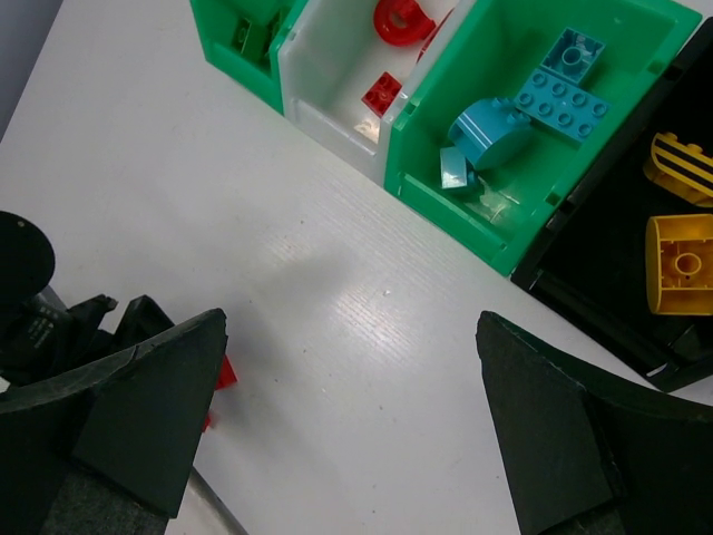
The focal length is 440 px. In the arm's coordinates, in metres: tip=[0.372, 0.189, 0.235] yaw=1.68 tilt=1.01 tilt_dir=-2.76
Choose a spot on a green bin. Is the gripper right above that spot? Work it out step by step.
Green bin: pixel (446, 195)
Going straight down, the gripper lands at: (472, 307)
Error right in the picture ≈ -0.011 m
Error up in the picture ≈ 0.084 m
Picture right, in the arm's axes = (cos(yaw), sin(yaw)) = (cos(1.68), sin(1.68)) = (-0.109, 0.994)
Picture up, in the arm's axes = (-sin(yaw), cos(yaw)) = (-0.994, -0.109)
Move = error right × picture right + error up × picture up = -0.011 × (-0.109, 0.994) + 0.084 × (-0.994, -0.109) = (-0.082, -0.020) m
Target = tip + move = (0.372, 0.189) + (-0.082, -0.020) = (0.290, 0.169) m
Length of the move = √((-0.082)² + (-0.020)²) = 0.084 m
Lined up (within 0.02 m)? 0.084 ≥ 0.02, so no
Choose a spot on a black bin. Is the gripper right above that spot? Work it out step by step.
Black bin: pixel (602, 290)
Going straight down, the gripper lands at: (472, 307)
Error right in the picture ≈ 0.094 m
Error up in the picture ≈ 0.013 m
Picture right, in the arm's axes = (cos(yaw), sin(yaw)) = (cos(1.68), sin(1.68)) = (-0.109, 0.994)
Picture up, in the arm's axes = (-sin(yaw), cos(yaw)) = (-0.994, -0.109)
Move = error right × picture right + error up × picture up = 0.094 × (-0.109, 0.994) + 0.013 × (-0.994, -0.109) = (-0.023, 0.092) m
Target = tip + move = (0.372, 0.189) + (-0.023, 0.092) = (0.349, 0.281) m
Length of the move = √((-0.023)² + 0.092²) = 0.095 m
Lined up (within 0.02 m)? 0.095 ≥ 0.02, so no
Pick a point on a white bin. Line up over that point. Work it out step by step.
White bin: pixel (323, 84)
Going straight down, the gripper lands at: (472, 307)
Error right in the picture ≈ -0.122 m
Error up in the picture ≈ 0.197 m
Picture right, in the arm's axes = (cos(yaw), sin(yaw)) = (cos(1.68), sin(1.68)) = (-0.109, 0.994)
Picture up, in the arm's axes = (-sin(yaw), cos(yaw)) = (-0.994, -0.109)
Move = error right × picture right + error up × picture up = -0.122 × (-0.109, 0.994) + 0.197 × (-0.994, -0.109) = (-0.183, -0.143) m
Target = tip + move = (0.372, 0.189) + (-0.183, -0.143) = (0.189, 0.046) m
Length of the move = √((-0.183)² + (-0.143)²) = 0.232 m
Lined up to begin with (within 0.02 m)? 0.232 ≥ 0.02, so no
